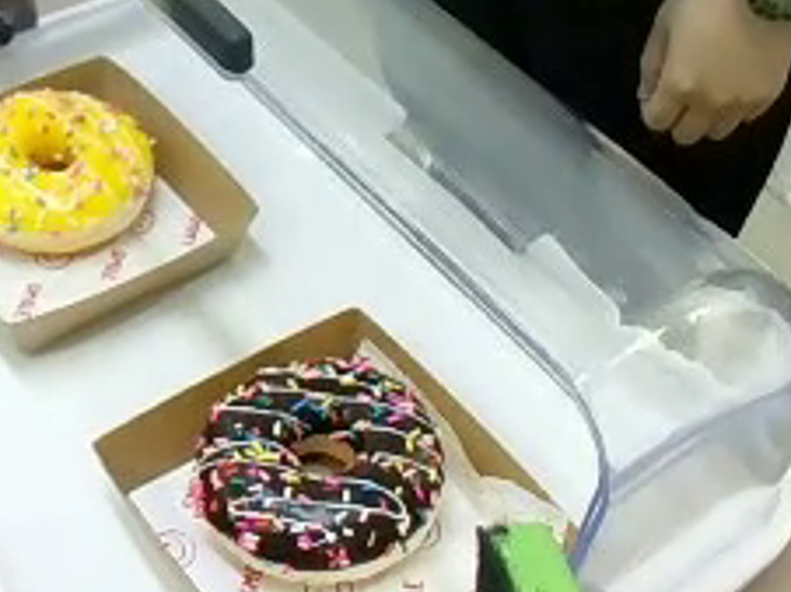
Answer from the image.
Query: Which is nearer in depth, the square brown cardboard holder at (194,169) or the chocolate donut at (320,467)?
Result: The chocolate donut
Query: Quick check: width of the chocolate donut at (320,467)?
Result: 3.7 inches
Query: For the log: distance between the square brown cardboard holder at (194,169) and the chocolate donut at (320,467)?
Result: 7.3 inches
